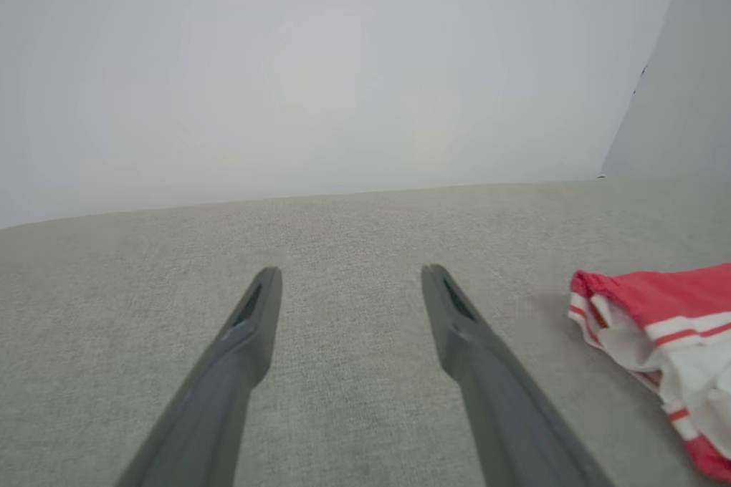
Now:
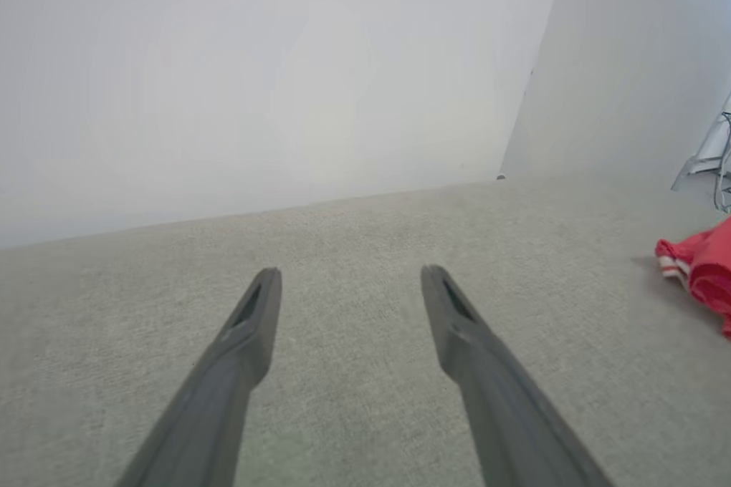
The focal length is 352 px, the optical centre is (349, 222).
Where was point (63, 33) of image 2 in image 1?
[244, 37]
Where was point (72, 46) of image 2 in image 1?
[249, 48]
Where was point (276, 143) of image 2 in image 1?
[392, 132]
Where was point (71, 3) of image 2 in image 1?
[252, 13]
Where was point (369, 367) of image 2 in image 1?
[482, 300]
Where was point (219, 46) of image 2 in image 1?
[356, 47]
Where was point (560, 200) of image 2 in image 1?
[667, 198]
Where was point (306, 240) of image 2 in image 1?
[425, 210]
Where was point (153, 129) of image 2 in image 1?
[297, 116]
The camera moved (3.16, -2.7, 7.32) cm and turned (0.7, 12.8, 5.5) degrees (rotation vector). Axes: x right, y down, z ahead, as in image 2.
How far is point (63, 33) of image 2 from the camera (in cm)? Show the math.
Match in image 1: (244, 37)
Lens distortion: too large to triangulate
Depth ≈ 34.7 cm
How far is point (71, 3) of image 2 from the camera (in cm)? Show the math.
Match in image 1: (252, 13)
Lens distortion: too large to triangulate
Depth ≈ 33.7 cm
